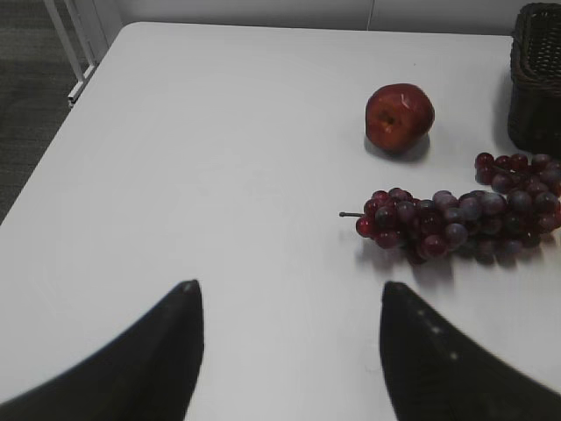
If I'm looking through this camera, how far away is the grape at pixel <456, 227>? 36.8 centimeters
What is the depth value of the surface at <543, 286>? 38.3 centimeters
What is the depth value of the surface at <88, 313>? 38.3 centimeters
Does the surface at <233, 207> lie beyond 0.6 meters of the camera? No
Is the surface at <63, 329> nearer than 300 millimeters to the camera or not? No
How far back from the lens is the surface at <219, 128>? 53.2 centimeters
